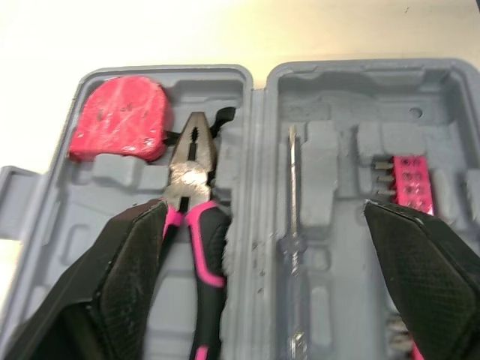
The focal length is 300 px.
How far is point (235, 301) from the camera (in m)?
0.137
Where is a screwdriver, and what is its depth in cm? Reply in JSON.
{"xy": [292, 244], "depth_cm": 14.8}
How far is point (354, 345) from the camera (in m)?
0.132
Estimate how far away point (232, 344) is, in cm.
13.1
